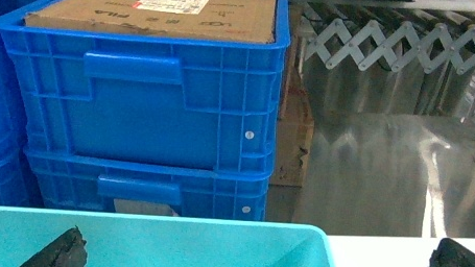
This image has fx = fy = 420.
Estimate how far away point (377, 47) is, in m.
1.329
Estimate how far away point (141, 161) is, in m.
0.518
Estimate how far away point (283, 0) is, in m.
0.654
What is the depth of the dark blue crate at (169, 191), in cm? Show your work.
Physical size ≈ 29.8 cm
Edge pixels: (38, 178), (266, 201)
Size in pixels = √((266 − 38)² + (201 − 178)²) = 229 px
Depth = focal length × physical size / size in pixels = 420 × 29.8 / 229 = 54.7 cm
